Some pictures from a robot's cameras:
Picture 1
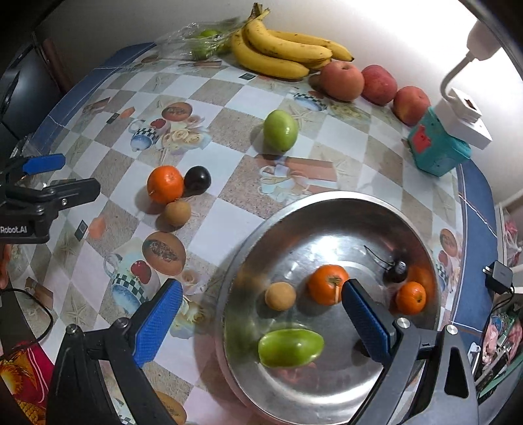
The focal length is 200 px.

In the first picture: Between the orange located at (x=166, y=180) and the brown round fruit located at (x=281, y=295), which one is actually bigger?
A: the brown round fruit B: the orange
B: the orange
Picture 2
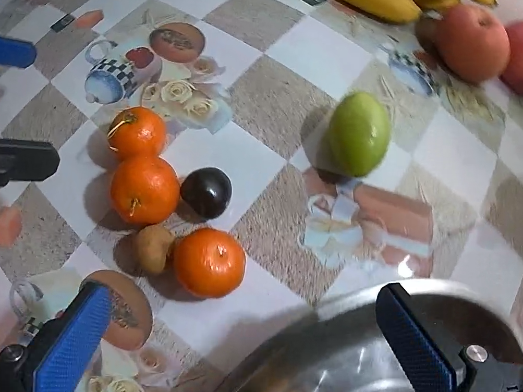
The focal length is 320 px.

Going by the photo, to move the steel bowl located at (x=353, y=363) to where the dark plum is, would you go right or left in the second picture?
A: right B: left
B: left
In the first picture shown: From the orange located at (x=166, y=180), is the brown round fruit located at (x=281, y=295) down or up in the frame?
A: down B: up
A: down
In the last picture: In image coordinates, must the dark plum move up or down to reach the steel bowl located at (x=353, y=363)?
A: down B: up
A: down
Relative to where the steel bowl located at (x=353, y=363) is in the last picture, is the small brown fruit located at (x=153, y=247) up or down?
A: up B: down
A: up
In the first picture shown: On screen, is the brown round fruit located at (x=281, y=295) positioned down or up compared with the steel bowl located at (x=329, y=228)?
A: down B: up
A: down
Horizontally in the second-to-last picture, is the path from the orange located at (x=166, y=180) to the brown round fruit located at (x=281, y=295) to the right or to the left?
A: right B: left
A: right
